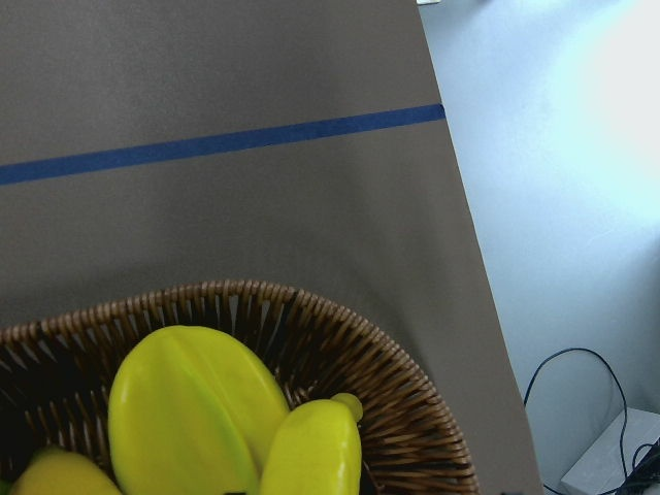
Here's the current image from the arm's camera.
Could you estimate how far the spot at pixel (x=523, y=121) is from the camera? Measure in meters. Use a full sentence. In this image, the depth of the spot at pixel (x=523, y=121) is roughly 1.21 m.
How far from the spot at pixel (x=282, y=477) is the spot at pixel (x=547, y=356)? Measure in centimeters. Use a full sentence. The real-world distance between the spot at pixel (x=547, y=356) and the spot at pixel (x=282, y=477) is approximately 111 cm.
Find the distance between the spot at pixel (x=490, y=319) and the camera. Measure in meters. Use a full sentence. In this image, the depth of the spot at pixel (x=490, y=319) is roughly 0.27 m.
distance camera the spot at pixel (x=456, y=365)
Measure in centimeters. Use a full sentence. The range from the camera to the spot at pixel (x=456, y=365) is 26 cm.
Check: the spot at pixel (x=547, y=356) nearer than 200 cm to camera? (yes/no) Yes.
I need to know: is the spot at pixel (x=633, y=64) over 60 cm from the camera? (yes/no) Yes.
